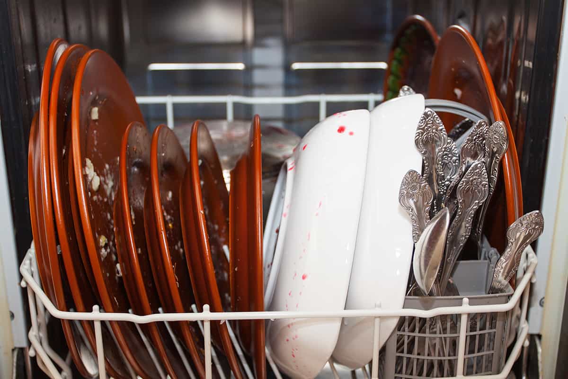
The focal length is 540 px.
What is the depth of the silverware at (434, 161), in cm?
49.7
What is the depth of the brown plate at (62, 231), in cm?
50.4
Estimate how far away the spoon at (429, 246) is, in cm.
47.1
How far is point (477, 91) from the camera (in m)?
0.632
